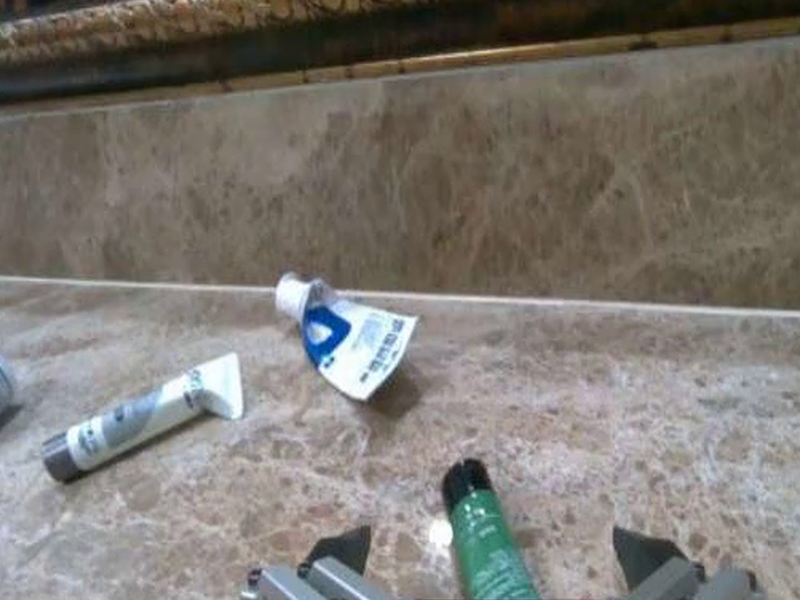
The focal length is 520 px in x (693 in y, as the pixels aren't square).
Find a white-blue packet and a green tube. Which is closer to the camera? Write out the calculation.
White-blue packet: pixel (350, 337), depth ~ 36.6 cm
Green tube: pixel (484, 544), depth ~ 21.4 cm
Comparison: 21.4 < 36.6
Closer: green tube
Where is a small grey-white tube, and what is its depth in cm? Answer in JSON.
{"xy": [139, 417], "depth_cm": 31.8}
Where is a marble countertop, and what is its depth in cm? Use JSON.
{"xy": [780, 460], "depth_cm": 25.2}
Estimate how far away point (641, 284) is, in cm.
35.2
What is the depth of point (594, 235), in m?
0.349
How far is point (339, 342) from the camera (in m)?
0.367
